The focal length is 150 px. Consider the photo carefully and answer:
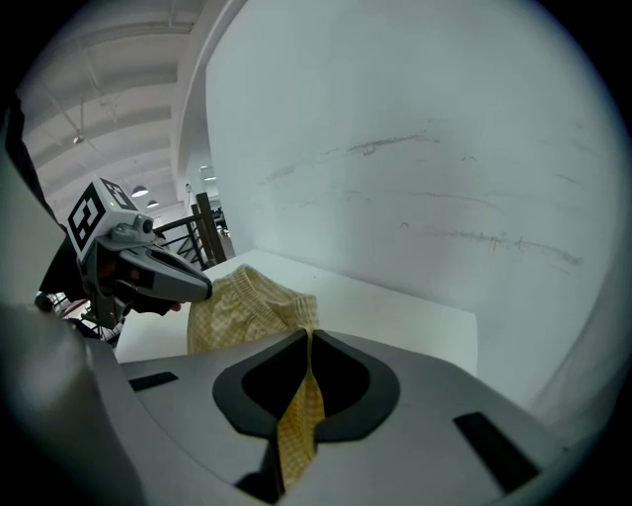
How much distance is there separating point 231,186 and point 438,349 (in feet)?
3.148

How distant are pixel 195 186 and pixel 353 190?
15.496 ft

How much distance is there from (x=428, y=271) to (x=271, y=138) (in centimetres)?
55.4

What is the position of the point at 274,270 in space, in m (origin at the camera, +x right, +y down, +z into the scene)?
(-0.130, 0.052, 0.477)

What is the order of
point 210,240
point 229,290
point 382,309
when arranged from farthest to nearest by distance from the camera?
point 210,240, point 382,309, point 229,290

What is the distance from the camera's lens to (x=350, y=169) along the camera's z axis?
282 millimetres

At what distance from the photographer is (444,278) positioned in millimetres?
225

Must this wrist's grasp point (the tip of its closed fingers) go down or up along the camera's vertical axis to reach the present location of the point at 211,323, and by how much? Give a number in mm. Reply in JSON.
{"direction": "down", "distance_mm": 25}

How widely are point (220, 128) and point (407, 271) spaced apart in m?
1.057

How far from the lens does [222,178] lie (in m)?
0.745

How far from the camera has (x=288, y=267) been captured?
48.0 centimetres

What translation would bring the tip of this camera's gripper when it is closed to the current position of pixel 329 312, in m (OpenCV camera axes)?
(0.038, 0.061, 0.172)

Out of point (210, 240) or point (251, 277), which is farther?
point (210, 240)

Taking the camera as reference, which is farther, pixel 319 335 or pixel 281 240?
pixel 281 240

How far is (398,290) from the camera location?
29.9cm

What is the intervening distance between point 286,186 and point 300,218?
110 millimetres

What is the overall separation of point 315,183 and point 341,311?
0.998ft

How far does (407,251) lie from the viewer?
26.3 cm

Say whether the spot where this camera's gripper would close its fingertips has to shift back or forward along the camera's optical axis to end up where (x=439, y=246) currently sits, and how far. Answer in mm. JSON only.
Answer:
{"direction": "forward", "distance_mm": 111}

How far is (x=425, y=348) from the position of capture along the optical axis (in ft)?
0.553

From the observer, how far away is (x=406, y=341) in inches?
7.43

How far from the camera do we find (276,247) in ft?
1.914

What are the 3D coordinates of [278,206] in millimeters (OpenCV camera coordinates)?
(-117, -164, 483)

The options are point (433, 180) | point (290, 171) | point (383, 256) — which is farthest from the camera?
point (290, 171)

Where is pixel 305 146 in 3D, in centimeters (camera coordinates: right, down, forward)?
(-2.0, -27.3, 32.9)

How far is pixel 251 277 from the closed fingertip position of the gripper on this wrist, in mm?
83

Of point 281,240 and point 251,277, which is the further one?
point 281,240
